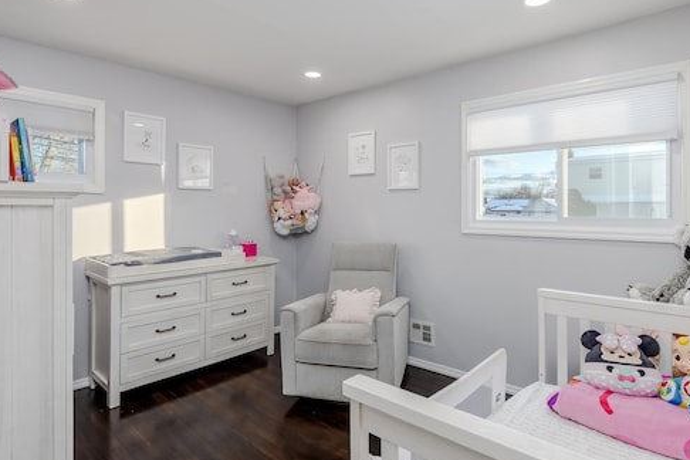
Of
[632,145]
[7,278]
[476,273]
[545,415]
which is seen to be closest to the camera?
[7,278]

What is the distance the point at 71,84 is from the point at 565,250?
140 inches

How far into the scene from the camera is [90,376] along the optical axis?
10.0 feet

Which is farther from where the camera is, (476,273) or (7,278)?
(476,273)

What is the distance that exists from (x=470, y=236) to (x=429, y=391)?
3.78 feet

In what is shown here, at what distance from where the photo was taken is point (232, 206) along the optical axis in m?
3.88

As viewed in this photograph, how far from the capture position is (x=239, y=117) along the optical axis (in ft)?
12.8

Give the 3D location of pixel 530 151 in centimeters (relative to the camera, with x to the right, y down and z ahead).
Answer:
(130, -55, 280)

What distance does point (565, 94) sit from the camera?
2.56 m

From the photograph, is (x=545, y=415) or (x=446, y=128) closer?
(x=545, y=415)

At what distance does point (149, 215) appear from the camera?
3344 mm

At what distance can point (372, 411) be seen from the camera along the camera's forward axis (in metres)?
1.01

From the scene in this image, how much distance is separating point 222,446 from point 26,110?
2485 mm

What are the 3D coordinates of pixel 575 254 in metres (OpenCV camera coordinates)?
(1.47, 0.15, 2.56)

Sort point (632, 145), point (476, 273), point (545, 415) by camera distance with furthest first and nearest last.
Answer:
point (476, 273), point (632, 145), point (545, 415)

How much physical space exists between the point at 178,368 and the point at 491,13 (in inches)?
123

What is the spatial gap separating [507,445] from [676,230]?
1972 mm

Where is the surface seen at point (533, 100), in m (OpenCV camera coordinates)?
(1.28, -0.88, 2.70)

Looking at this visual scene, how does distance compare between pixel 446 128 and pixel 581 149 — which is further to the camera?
pixel 446 128

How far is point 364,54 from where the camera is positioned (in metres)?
2.89

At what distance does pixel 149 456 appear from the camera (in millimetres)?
2184

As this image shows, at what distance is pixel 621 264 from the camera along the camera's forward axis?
2383 millimetres

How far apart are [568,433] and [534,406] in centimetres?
19
